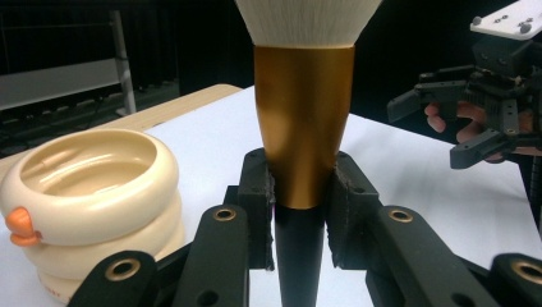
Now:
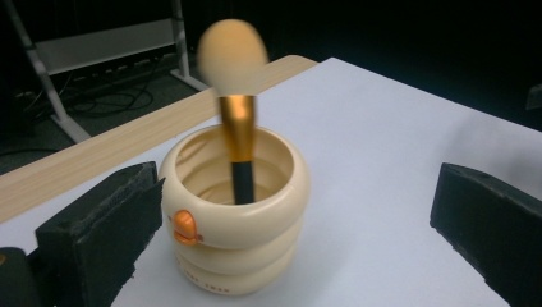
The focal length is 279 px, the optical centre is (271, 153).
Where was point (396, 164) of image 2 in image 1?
hidden
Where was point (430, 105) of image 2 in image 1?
hidden
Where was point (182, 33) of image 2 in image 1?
[127, 72]
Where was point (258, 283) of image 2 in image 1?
hidden
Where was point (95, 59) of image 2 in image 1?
[27, 99]
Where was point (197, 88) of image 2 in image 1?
hidden
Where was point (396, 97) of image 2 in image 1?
hidden
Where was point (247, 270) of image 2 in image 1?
hidden
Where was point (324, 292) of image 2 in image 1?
hidden
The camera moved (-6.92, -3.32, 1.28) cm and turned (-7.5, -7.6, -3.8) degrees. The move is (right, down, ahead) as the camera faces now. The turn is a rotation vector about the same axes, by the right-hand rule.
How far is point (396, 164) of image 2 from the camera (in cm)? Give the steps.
Match in image 1: hidden, so can't triangulate
Depth by eye ≈ 34.6 cm
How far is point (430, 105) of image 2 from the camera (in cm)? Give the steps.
Match in image 1: hidden, so can't triangulate
Depth by eye ≈ 46.3 cm
